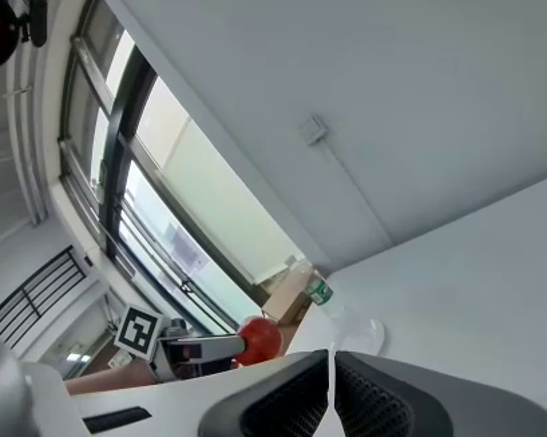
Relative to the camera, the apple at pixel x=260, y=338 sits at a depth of 0.251 metres.
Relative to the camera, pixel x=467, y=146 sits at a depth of 0.436 metres.
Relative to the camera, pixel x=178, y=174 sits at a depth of 1.620 metres.
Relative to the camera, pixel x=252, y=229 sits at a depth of 1.446 metres.
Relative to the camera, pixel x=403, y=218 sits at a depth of 0.626 metres.
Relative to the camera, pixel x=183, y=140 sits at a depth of 1.454 metres.
